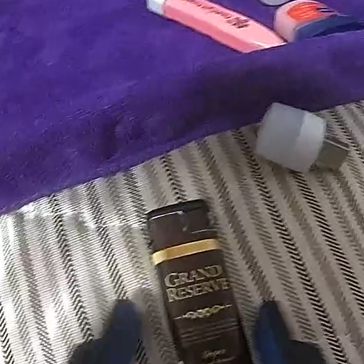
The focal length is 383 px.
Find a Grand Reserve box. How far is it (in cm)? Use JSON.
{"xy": [205, 323], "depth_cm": 11.6}
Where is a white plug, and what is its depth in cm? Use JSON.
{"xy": [291, 136], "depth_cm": 13.2}
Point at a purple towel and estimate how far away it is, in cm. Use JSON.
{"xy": [53, 61], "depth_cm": 17.1}
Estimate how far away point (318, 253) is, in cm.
13.4
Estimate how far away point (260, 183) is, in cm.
14.7
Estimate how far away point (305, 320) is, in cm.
12.4
